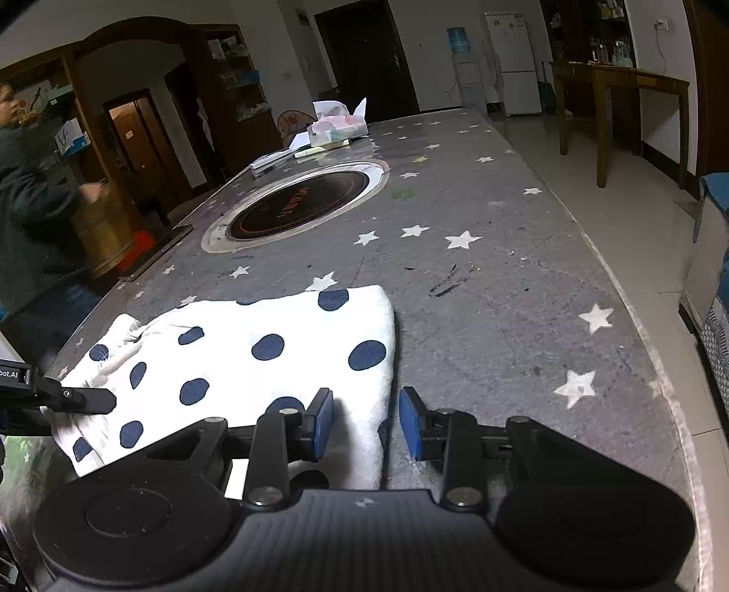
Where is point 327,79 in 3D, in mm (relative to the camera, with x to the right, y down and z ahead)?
(-509, -3321, 3897)

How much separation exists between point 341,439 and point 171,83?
5489mm

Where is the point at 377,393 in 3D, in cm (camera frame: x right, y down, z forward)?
(0.6, 3.6, 15.2)

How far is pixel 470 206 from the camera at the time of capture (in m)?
0.32

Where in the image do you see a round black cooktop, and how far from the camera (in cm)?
(299, 205), 48.5 cm

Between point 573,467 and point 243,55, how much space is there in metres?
4.70

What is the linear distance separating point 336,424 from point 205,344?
116 millimetres

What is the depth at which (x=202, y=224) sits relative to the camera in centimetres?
57.6

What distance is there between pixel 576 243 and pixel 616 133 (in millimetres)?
3465

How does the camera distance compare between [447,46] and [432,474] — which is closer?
[432,474]

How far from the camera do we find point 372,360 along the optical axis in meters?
0.17

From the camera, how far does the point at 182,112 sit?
3.72 meters

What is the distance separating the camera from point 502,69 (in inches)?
121.01

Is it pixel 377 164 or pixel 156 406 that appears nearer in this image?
pixel 156 406

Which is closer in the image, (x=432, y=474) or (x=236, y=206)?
(x=432, y=474)

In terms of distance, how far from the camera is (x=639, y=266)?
1.07 meters

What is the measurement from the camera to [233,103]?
311.4 cm

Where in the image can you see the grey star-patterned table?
(479, 283)

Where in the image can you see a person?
(32,191)

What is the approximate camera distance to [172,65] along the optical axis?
3250mm
